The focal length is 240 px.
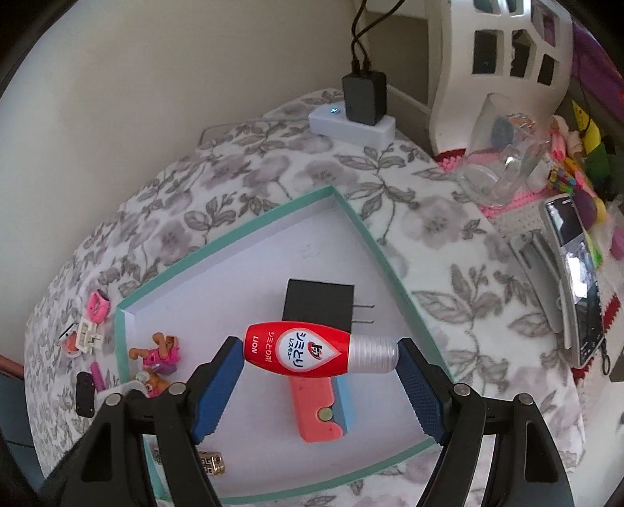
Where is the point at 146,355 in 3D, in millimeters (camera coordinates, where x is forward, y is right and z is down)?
(183, -164, 96)

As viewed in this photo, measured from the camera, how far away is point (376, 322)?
0.604 ft

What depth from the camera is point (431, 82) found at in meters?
0.26

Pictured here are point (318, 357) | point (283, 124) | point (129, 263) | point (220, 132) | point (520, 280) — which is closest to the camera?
point (318, 357)

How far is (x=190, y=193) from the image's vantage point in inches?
12.81

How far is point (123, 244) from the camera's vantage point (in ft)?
1.05

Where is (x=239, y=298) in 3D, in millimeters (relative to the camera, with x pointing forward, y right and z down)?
(221, -69, 42)

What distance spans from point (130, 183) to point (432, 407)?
0.58 meters

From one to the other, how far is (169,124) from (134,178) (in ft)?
0.45

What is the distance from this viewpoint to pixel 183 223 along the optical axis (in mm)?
293

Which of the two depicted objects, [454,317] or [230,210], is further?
[230,210]

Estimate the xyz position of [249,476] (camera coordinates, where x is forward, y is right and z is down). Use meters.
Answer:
(0.136, -0.056, 0.188)

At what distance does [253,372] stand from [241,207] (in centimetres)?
18.6

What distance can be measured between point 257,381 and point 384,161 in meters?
0.27

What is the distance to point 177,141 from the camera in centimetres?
39.2

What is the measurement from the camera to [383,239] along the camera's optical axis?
0.22 m

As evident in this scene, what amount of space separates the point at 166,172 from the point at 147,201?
6.8 centimetres

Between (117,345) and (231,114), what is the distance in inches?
17.01

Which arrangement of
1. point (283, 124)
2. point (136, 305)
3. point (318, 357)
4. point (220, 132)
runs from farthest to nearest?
point (220, 132), point (283, 124), point (136, 305), point (318, 357)

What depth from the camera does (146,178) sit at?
1.340 ft

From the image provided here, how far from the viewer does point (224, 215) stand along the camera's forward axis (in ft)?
0.93

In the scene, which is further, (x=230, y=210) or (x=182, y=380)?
(x=230, y=210)

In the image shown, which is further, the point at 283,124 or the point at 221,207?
the point at 283,124
